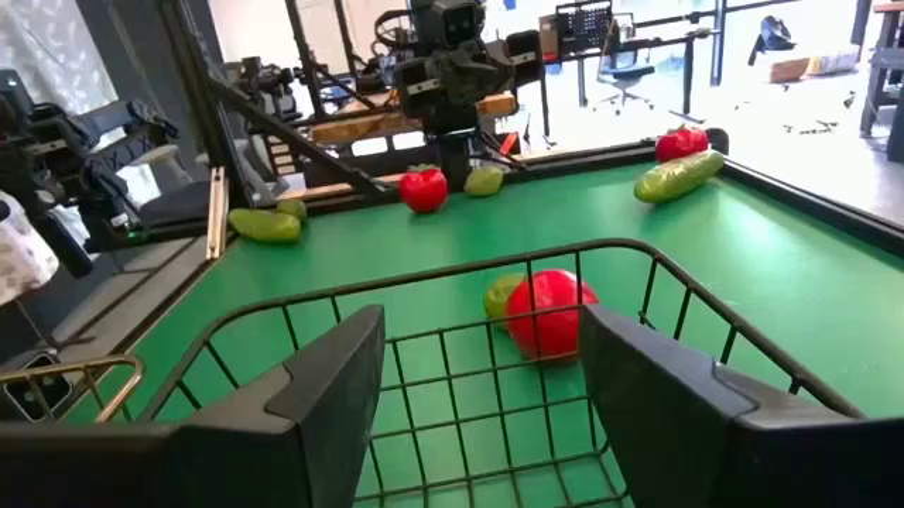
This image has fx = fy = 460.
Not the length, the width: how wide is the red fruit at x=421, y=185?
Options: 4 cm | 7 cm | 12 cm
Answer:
7 cm
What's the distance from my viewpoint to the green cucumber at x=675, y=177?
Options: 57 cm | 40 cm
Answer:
57 cm
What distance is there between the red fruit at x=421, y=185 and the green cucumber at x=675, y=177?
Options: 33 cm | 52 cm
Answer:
33 cm
